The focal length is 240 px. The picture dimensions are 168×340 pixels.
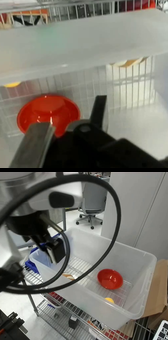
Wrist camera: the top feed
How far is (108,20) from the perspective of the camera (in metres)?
0.564

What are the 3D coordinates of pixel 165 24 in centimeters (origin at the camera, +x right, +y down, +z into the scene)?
(16.9, -12.4, 48.6)

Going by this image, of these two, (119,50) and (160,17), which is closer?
(119,50)

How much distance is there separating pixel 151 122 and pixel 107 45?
42.0 centimetres

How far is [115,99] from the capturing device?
0.739 metres

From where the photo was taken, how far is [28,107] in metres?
0.670

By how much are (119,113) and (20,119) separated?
29.3 cm

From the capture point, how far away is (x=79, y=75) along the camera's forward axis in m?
0.669

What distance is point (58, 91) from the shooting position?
27.12 inches

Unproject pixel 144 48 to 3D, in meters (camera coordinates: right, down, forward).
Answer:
(0.101, -0.060, 0.400)

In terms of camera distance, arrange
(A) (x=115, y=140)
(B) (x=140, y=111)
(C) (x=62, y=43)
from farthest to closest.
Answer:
1. (B) (x=140, y=111)
2. (C) (x=62, y=43)
3. (A) (x=115, y=140)

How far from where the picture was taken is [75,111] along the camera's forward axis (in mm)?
674

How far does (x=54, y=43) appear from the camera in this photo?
47.7cm

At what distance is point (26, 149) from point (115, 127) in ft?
2.303

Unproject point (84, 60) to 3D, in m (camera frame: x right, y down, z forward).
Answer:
(0.002, -0.038, 0.395)

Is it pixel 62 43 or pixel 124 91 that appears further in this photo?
pixel 124 91

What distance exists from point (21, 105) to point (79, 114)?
0.156m

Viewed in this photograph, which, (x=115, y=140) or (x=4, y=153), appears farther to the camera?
(x=4, y=153)

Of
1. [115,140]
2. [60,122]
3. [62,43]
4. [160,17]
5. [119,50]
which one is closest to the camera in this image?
[115,140]

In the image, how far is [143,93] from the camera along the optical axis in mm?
741

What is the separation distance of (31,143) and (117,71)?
585 mm

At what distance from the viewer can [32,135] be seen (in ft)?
0.370

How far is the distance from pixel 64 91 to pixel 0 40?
0.224m
